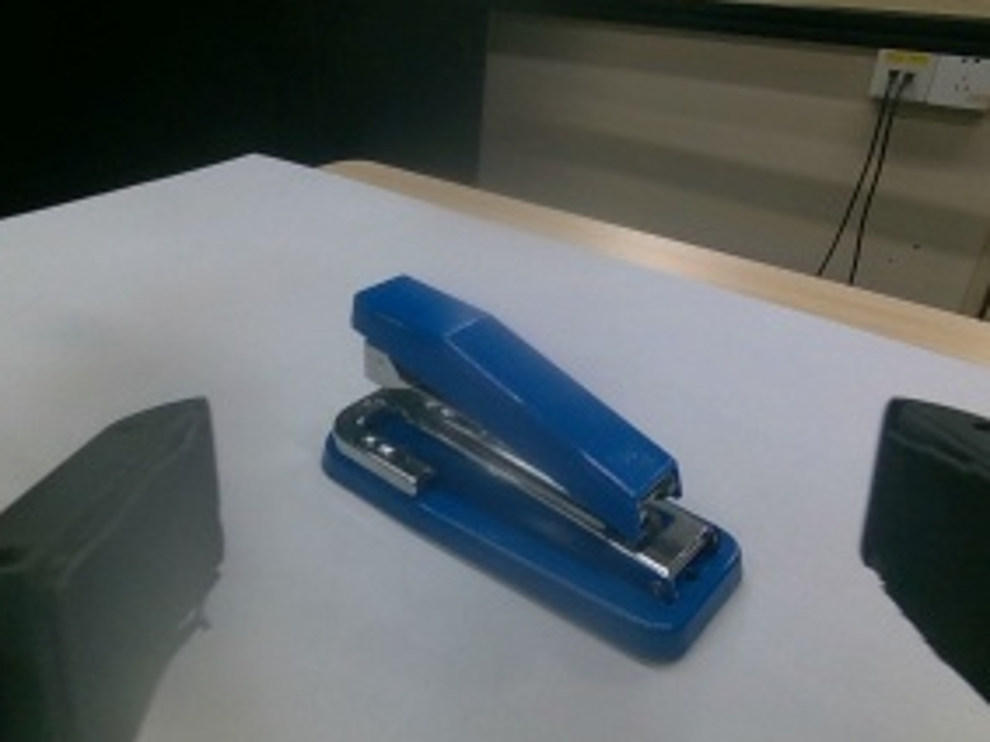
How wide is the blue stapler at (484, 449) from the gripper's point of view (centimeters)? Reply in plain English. I'd estimate 5.9 centimetres.
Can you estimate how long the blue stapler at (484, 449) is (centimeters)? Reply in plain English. It measures roughly 12.9 centimetres.
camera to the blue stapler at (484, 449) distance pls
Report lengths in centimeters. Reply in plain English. Estimated at 22.5 centimetres.
